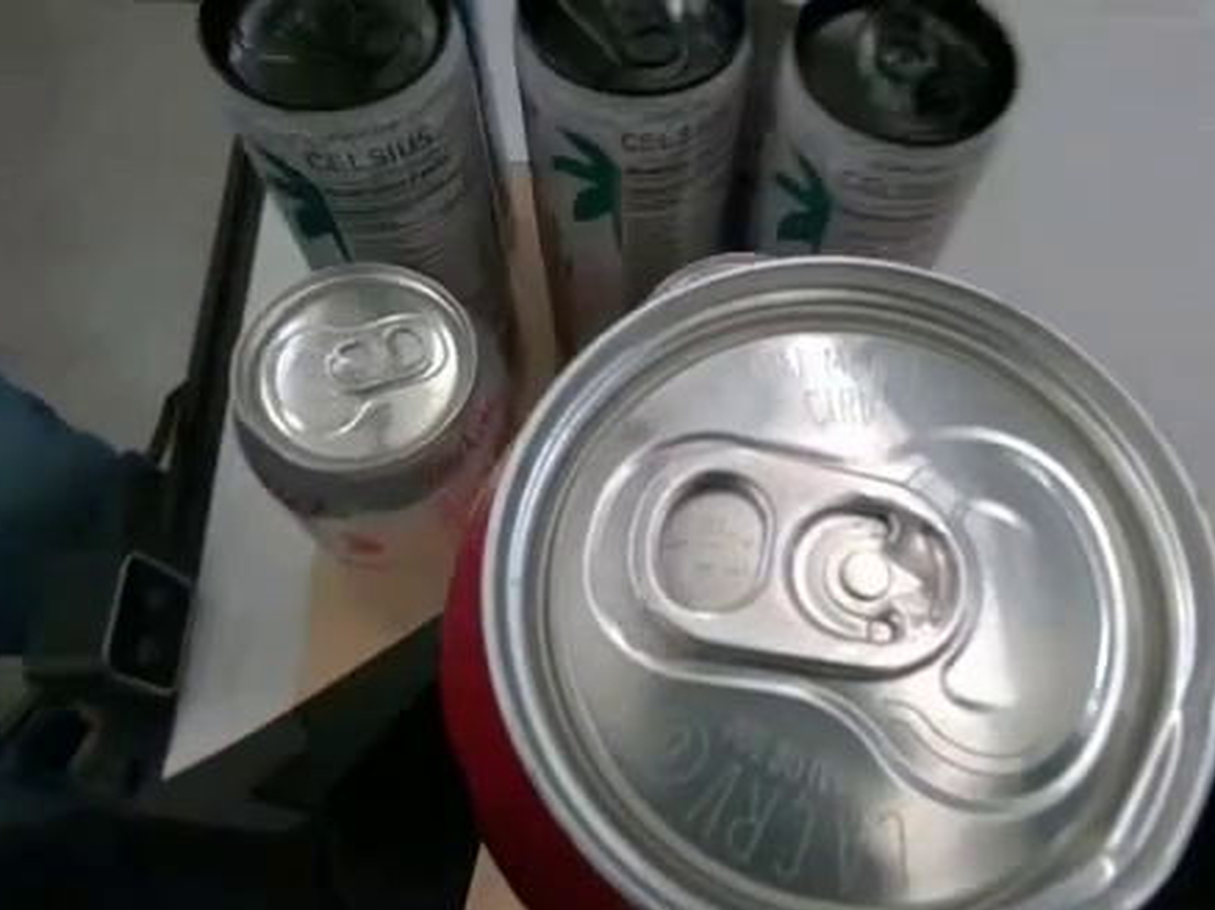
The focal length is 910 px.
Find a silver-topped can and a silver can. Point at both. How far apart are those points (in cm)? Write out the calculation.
Silver-topped can: at (897, 79), depth ≈ 20.6 cm
Silver can: at (367, 375), depth ≈ 20.1 cm
Gap across the image ≈ 13.7 cm
Depth gap = 20.6 − 20.1 = 0.5 cm
Straight-line distance = √(gap across the image² + depth gap²) = √(13.7² + 0.5²) = 13.7 cm
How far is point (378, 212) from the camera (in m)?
0.22
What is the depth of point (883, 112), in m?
0.20
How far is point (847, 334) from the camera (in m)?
0.08
